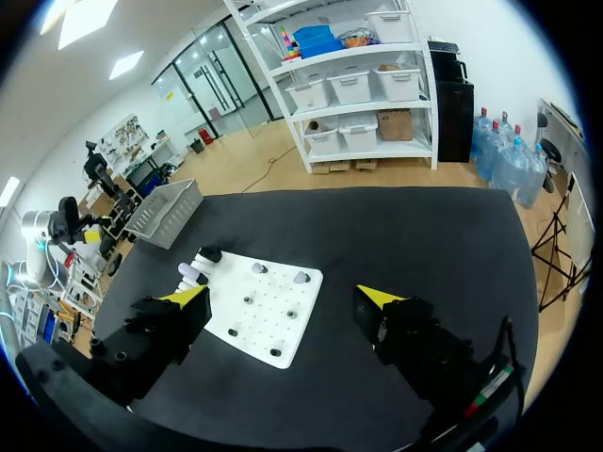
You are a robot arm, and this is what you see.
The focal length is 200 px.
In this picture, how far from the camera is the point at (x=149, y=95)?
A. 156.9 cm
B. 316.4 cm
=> B. 316.4 cm
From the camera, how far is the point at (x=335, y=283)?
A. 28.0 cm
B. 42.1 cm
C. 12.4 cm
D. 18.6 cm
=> A. 28.0 cm
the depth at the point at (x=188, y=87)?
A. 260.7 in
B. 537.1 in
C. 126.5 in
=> C. 126.5 in
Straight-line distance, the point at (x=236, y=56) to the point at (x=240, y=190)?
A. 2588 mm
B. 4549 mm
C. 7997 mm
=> A. 2588 mm
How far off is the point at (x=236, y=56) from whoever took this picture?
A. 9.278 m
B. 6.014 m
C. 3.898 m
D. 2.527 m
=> D. 2.527 m
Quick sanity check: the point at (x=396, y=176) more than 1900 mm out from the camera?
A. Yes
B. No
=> B. No
